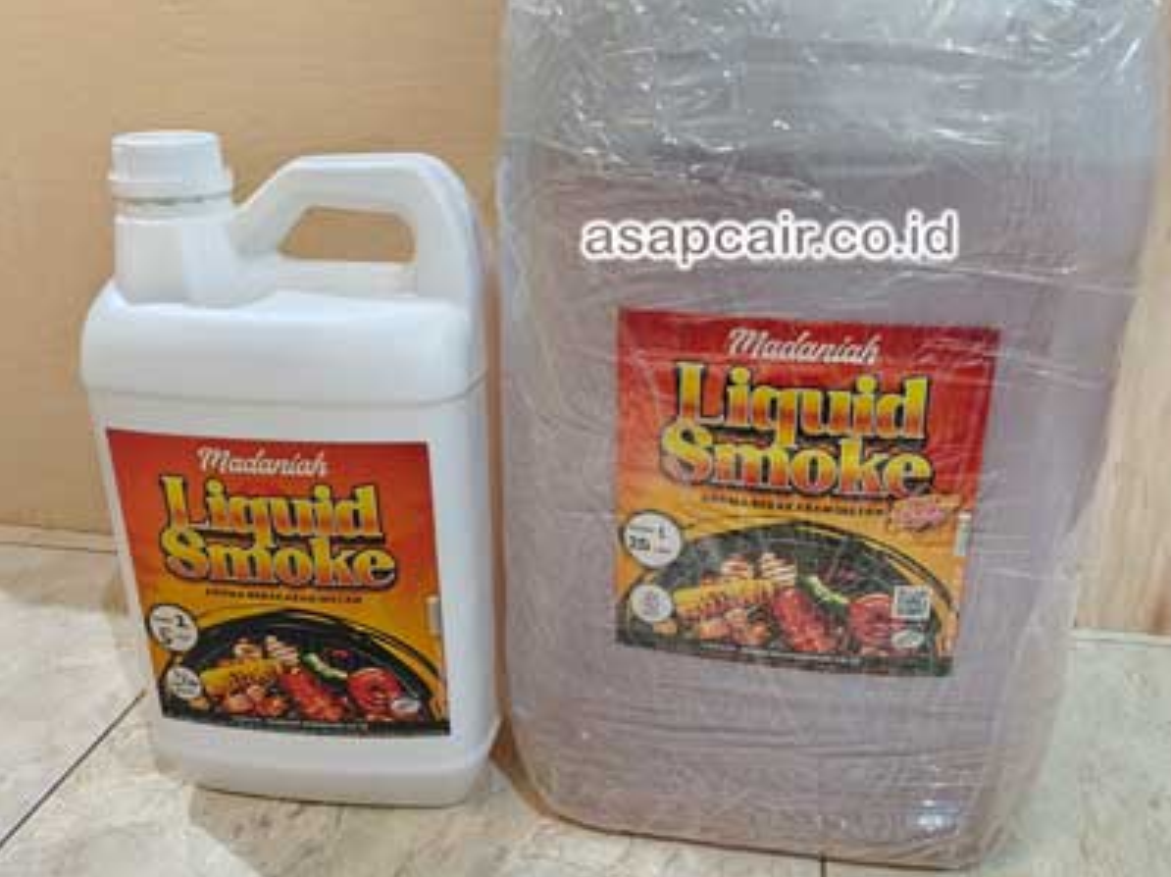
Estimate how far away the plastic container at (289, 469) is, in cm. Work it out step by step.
Edges: (297, 156), (314, 802)
Actual size ≈ 33.7 cm
Size in pixels = √((314 - 297)² + (802 - 156)²) = 646 px
Focal length ≈ 940 px
Depth = focal length × actual size / size in pixels = 940 × 33.7 / 646 = 49.0 cm
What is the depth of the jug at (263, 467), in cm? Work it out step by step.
Edges: (292, 160), (308, 799)
Actual size ≈ 33.3 cm
Size in pixels = √((308 - 292)² + (799 - 160)²) = 639 px
Depth = focal length × actual size / size in pixels = 940 × 33.3 / 639 = 49.0 cm
